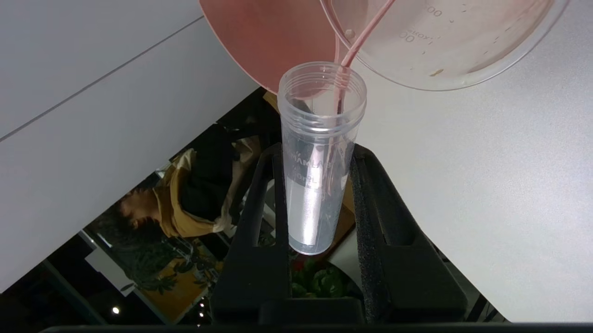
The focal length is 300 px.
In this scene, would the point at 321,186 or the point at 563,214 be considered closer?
the point at 321,186

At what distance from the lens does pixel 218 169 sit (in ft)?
3.608

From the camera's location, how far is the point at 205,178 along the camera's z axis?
3.615 ft

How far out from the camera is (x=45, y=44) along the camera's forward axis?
0.266m

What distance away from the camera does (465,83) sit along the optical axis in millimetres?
102

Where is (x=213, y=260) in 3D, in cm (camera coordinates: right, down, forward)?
(-74.1, 89.2, 277.1)

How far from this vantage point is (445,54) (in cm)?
11.9

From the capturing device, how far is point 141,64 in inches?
14.92

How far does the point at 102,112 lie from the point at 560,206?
496 millimetres

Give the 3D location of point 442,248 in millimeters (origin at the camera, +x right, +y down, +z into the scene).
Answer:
(193, 109, 384)

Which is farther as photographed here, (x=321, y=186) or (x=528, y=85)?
(x=528, y=85)

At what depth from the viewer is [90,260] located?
2474 mm

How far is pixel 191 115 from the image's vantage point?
60.4 centimetres

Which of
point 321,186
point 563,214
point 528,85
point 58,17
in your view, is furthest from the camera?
point 58,17

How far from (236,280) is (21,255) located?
25.53 inches

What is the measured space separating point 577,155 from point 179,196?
1140mm

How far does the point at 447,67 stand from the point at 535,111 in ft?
0.437

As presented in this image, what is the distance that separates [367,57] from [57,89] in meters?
0.337

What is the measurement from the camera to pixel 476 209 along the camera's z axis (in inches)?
11.62

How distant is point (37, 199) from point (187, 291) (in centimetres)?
257.8

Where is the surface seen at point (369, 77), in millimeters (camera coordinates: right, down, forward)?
(72, -82, 282)

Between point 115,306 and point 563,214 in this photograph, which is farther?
point 115,306

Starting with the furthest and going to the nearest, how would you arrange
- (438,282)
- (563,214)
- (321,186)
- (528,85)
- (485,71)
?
(563,214) > (528,85) > (321,186) > (485,71) > (438,282)
